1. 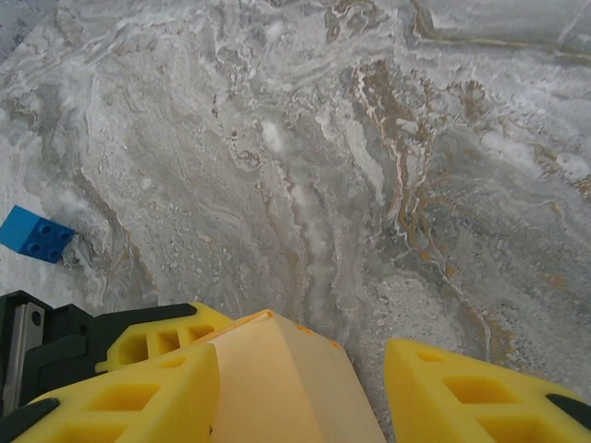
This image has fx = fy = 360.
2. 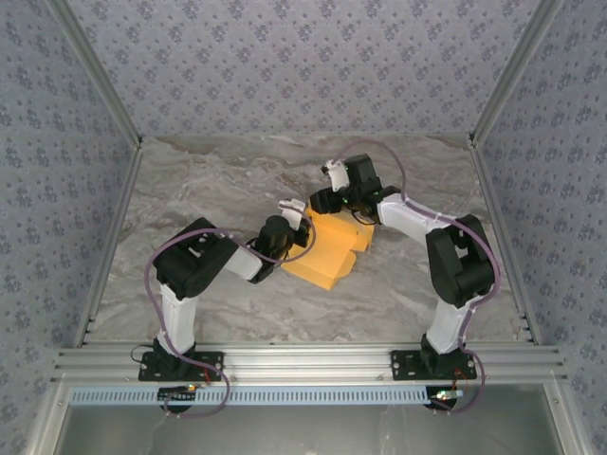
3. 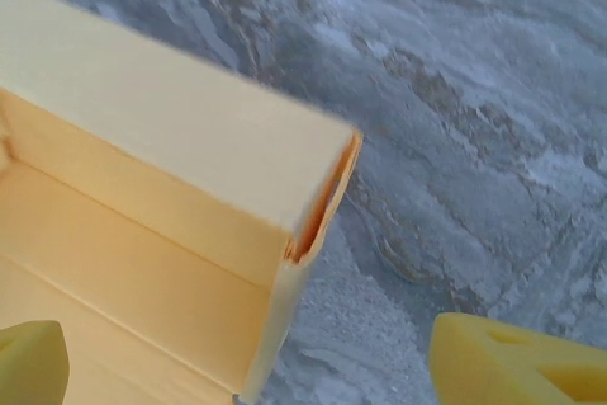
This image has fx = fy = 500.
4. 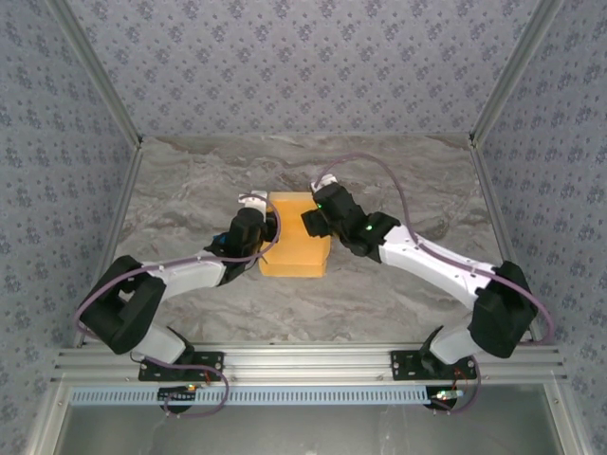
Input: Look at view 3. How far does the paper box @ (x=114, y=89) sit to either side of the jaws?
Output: Left 32 mm.
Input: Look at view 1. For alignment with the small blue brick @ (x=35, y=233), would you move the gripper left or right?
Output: Left.
